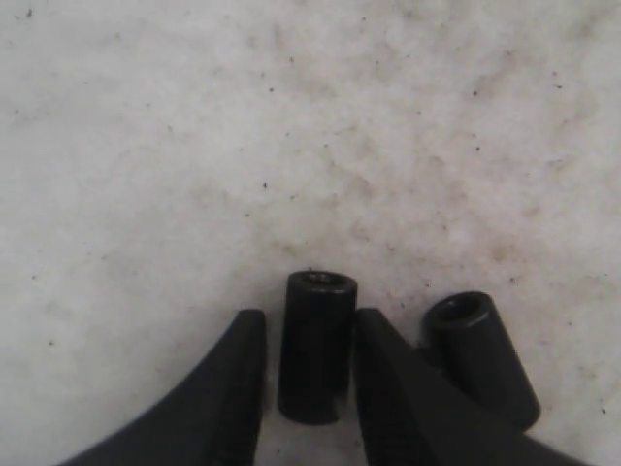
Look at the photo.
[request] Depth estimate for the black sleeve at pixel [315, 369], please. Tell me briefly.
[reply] The range from the camera to the black sleeve at pixel [315, 369] is 0.109 m.
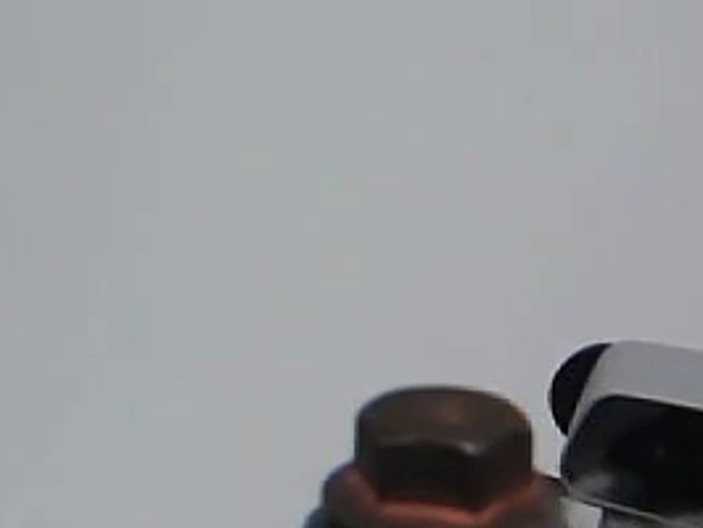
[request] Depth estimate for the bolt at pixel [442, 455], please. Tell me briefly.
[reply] The range from the camera to the bolt at pixel [442, 455] is 0.102 m.
